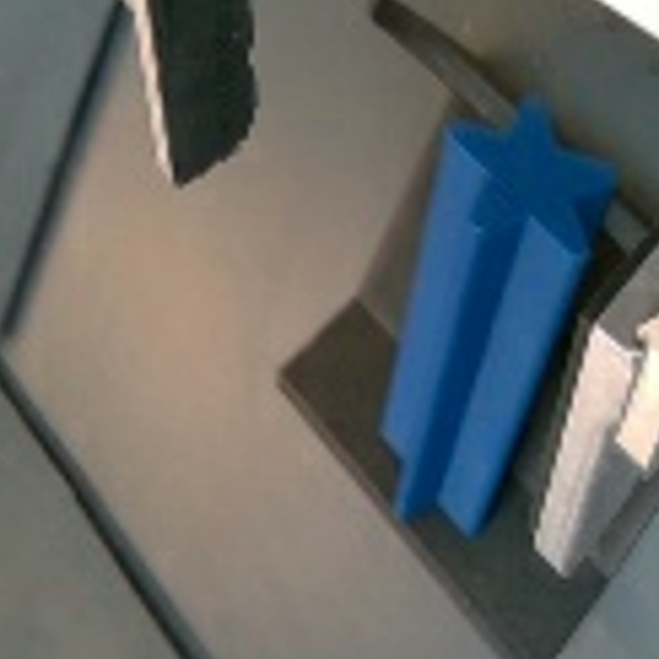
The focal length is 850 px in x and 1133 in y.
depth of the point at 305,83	0.339 meters
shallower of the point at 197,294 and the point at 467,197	the point at 467,197
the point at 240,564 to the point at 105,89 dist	0.172 meters
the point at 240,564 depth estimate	0.360 meters
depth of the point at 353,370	0.305 meters
